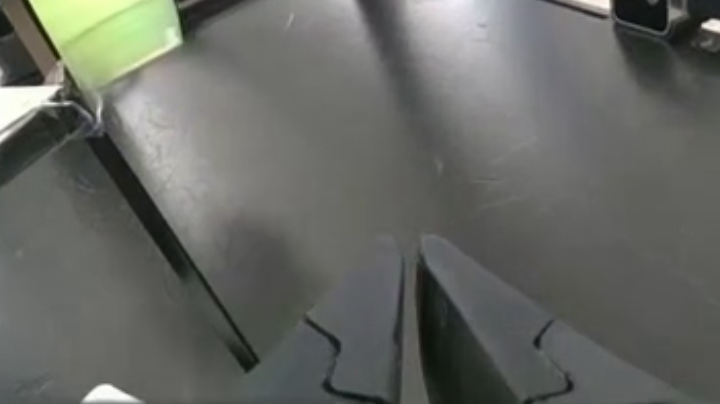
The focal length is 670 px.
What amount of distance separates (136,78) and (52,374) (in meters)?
0.34

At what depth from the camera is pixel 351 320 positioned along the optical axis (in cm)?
7.6

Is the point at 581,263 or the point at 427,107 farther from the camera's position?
the point at 427,107

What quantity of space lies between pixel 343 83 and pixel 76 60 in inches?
6.78

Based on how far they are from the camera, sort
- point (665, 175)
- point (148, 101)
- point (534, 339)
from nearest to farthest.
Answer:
point (534, 339), point (665, 175), point (148, 101)

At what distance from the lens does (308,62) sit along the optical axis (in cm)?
49.3

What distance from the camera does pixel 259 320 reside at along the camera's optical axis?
29.1 cm

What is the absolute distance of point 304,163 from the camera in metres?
0.38

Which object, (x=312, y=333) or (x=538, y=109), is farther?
(x=538, y=109)

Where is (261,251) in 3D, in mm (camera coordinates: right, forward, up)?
(-49, 329, -24)

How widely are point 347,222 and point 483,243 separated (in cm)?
7.2

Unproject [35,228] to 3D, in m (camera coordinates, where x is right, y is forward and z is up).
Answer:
(-0.207, 0.420, -0.017)

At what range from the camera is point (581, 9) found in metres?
0.42

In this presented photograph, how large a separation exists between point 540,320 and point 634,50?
0.33 metres

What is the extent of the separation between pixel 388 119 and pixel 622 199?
0.15m

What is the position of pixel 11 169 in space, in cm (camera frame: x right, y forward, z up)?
(-8.4, 15.8, 0.8)

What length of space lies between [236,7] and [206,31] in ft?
0.16

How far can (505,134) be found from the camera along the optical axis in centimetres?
34.0

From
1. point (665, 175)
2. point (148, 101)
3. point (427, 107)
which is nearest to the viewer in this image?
point (665, 175)

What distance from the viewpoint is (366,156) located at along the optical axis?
36.6 centimetres

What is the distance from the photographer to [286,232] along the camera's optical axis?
33.5 cm

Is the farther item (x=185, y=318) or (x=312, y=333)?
(x=185, y=318)

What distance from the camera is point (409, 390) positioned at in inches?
9.27
